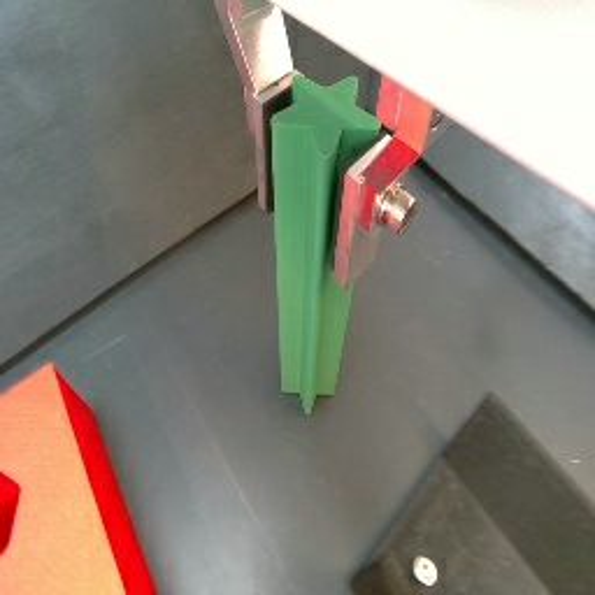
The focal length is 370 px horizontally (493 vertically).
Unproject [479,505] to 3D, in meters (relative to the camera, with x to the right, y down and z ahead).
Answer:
(0.106, 0.087, 0.202)

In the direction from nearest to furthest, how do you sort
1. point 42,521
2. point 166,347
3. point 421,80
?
1. point 421,80
2. point 42,521
3. point 166,347

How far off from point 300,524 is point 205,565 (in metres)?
0.05

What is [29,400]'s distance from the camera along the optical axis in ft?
0.59

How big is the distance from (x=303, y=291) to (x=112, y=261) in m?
0.16

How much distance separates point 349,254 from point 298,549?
5.23 inches

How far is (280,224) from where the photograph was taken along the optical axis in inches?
6.08

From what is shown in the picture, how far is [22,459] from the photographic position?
16.7 cm

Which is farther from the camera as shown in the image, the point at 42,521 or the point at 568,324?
the point at 568,324

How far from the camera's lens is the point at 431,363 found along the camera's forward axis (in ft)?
0.81

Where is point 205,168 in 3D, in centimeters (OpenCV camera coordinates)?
(-6.6, -7.7, 28.3)

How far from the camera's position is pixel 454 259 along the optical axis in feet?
0.94

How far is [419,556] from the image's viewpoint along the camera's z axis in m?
0.19

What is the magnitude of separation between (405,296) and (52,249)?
0.811 ft

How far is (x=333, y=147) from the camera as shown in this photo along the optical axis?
0.389 ft

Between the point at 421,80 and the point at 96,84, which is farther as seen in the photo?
the point at 96,84

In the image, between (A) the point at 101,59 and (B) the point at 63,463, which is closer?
(B) the point at 63,463

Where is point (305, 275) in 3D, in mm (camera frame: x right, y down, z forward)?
(7, -8, 166)

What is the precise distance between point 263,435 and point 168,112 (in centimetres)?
18.6

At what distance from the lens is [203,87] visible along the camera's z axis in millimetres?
276

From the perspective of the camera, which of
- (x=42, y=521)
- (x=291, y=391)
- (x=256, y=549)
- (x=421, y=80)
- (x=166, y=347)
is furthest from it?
(x=166, y=347)

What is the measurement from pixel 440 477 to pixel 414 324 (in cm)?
8.2

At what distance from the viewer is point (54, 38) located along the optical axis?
23.0 centimetres
